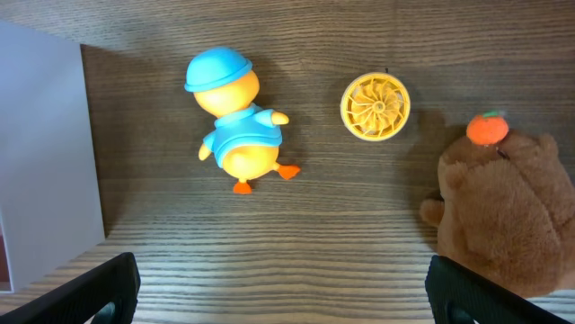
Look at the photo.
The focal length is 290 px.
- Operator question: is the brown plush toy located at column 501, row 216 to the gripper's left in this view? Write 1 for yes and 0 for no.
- 0
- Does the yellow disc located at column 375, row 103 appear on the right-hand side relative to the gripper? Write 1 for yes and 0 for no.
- 1
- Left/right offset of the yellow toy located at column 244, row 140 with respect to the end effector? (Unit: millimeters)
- Probably 30 mm to the left.
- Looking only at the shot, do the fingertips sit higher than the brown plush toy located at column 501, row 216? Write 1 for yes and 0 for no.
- 0.
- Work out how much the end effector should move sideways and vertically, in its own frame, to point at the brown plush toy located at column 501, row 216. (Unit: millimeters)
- It's 132 mm to the right and 33 mm down.
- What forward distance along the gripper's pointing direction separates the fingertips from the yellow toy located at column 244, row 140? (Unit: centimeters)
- Something like 12.7 cm.
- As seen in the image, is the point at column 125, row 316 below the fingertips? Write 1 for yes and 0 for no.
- 1.
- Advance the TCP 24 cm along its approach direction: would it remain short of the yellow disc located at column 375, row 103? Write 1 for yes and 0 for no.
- 0
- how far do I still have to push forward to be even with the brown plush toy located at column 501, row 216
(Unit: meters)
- Something like 0.076 m.
